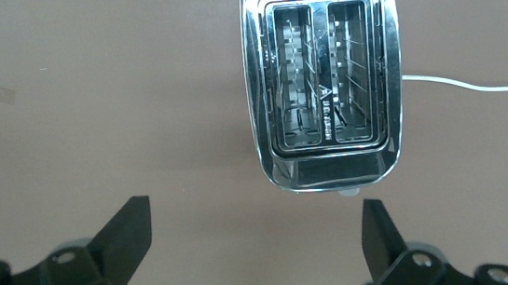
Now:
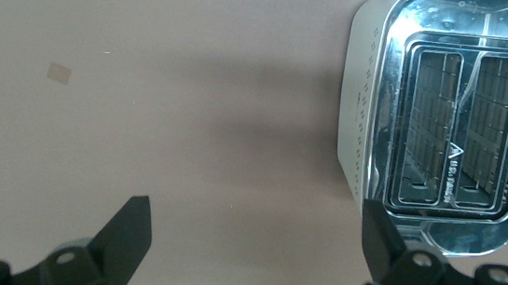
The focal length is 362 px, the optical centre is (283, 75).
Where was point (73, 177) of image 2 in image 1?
[35, 188]
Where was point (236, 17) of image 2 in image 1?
[151, 16]
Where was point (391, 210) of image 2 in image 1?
[282, 155]
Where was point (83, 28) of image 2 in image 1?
[18, 51]
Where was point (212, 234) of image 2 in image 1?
[171, 218]
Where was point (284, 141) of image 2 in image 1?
[217, 121]
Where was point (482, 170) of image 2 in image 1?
[366, 108]
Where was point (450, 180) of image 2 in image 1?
[327, 118]
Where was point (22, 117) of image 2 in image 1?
out of view
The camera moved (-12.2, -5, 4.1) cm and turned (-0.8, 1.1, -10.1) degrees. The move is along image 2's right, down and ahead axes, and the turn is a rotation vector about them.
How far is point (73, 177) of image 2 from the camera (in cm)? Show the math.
Match in image 1: (35, 188)
Lens distortion: small
With the camera's turn undone = (35, 188) rotated by (0.8, -1.1, 10.1) degrees = (10, 138)
Parallax in x = 10 − 73 = -63 px
Pixels from centre = 10 − 283 = -273 px
Depth = (focal length × move right − pixels from centre × move ahead) / parallax = (362 × (-12.2) − (-273) × 4.1) / (-63) = (-4416.4 − (-1119.3)) / (-63) = -3297.1 / (-63) = 52.3 cm
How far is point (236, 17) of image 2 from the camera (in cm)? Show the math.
Match in image 1: (151, 16)
Lens distortion: small
With the camera's turn undone = (151, 16) rotated by (0.8, -1.1, 10.1) degrees = (156, -13)
Parallax in x = 156 − 236 = -80 px
Pixels from centre = 156 − 283 = -127 px
Depth = (focal length × move right − pixels from centre × move ahead) / parallax = (362 × (-12.2) − (-127) × 4.1) / (-80) = (-4416.4 − (-520.7)) / (-80) = -3895.7 / (-80) = 48.7 cm
